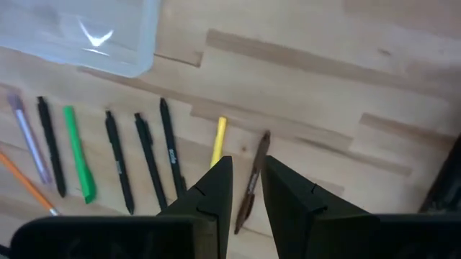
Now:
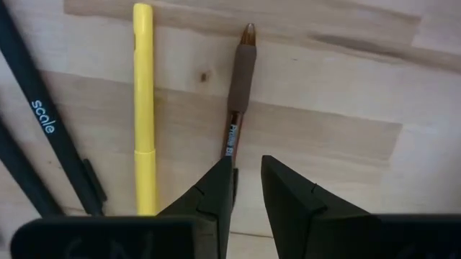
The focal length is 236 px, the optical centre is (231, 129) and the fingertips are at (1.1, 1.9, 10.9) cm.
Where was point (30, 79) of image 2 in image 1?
[171, 140]
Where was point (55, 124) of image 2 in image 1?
[175, 160]
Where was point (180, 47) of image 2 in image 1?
[236, 135]
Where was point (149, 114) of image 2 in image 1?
[217, 160]
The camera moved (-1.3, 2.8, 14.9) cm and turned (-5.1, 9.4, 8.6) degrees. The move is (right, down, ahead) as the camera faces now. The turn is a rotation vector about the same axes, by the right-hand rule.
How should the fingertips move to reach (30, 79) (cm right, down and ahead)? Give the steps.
Same point in image 1: (171, 140)
Lens distortion: small
Without the rotation = (171, 140) rotated by (5.1, -9.4, -8.6) degrees = (129, 131)
Parallax in x = 129 - 30 = 99 px
Pixels from centre = 129 - 231 = -102 px
Depth = (focal length × move right - pixels from centre × move ahead) / parallax = (236 × (-1.3) - (-102) × 14.9) / 99 = (-306.8 - (-1519.8)) / 99 = 1213 / 99 = 12.3 cm
Right of the camera = (x - centre x) × depth / focal length = (30 - 231) × 12.3 / 236 = -10.5 cm
Down from the camera = (y - centre y) × depth / focal length = (79 - 129) × 12.3 / 236 = -2.6 cm
Offset = (right, down, depth) - fingertips = (-10.5, -2.6, 12.3) - (1.1, 1.9, 10.9) = (-11.6, -4.5, 1.4) cm
Between the fingers? no
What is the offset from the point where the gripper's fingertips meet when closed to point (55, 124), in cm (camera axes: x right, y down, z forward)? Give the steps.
Same point in image 1: (175, 160)
Lens distortion: small
Without the rotation = (175, 160) rotated by (5.1, -9.4, -8.6) degrees = (137, 151)
Parallax in x = 137 - 55 = 82 px
Pixels from centre = 137 - 231 = -94 px
Depth = (focal length × move right - pixels from centre × move ahead) / parallax = (236 × (-1.3) - (-94) × 14.9) / 82 = (-306.8 - (-1400.6)) / 82 = 1093.8 / 82 = 13.3 cm
Right of the camera ≈ -10.1 cm
Down from the camera ≈ -0.3 cm
Offset = (right, down, depth) - fingertips = (-10.1, -0.3, 13.3) - (1.1, 1.9, 10.9) = (-11.2, -2.2, 2.4) cm
Between the fingers? no
